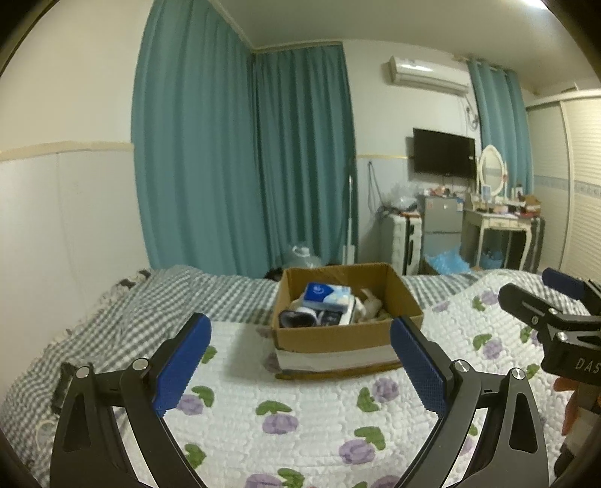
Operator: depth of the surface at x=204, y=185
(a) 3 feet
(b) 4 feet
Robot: b
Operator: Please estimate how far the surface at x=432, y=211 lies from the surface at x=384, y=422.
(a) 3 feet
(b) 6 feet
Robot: b
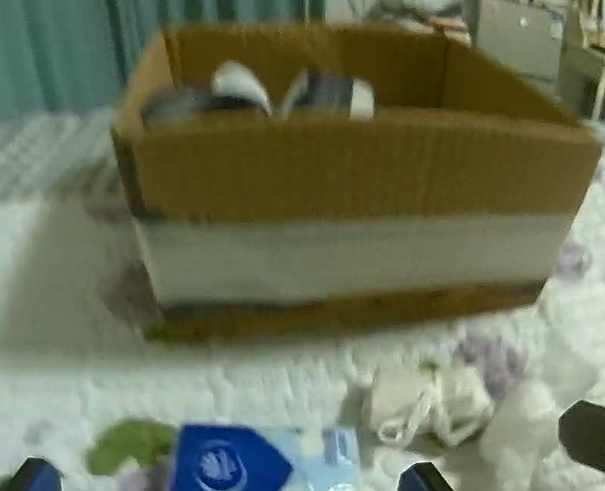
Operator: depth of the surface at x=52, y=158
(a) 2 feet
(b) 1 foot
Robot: b
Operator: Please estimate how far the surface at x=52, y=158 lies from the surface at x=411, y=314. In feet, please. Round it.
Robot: 1 foot
